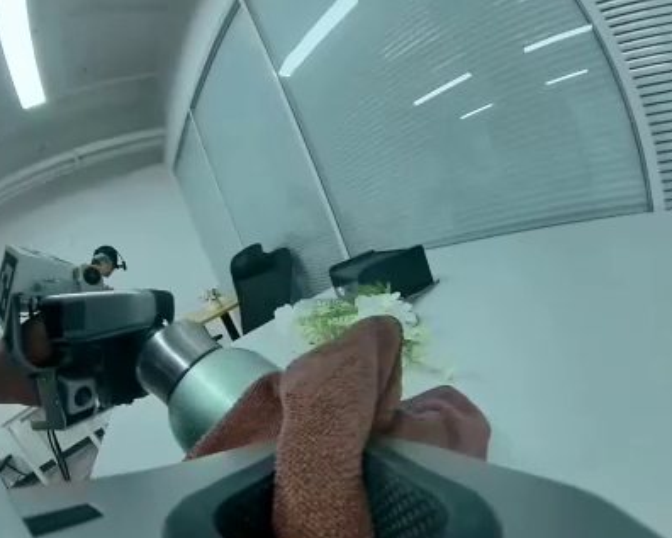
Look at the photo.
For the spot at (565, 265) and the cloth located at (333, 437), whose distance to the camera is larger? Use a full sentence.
Seen from the camera, of the spot at (565, 265) and the cloth located at (333, 437) the further one is the spot at (565, 265).
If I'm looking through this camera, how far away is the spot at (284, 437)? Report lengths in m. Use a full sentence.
The z-distance from the camera to the spot at (284, 437) is 0.073 m.
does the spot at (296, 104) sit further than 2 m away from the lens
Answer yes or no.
no
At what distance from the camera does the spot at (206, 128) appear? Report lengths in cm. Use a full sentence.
The camera sees the spot at (206, 128) at a depth of 178.3 cm.
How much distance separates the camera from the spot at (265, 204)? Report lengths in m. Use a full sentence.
The estimated depth of the spot at (265, 204) from the camera is 1.559 m.
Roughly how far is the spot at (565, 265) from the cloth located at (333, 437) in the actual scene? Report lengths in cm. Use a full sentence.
The spot at (565, 265) and the cloth located at (333, 437) sit about 42.5 cm from each other.
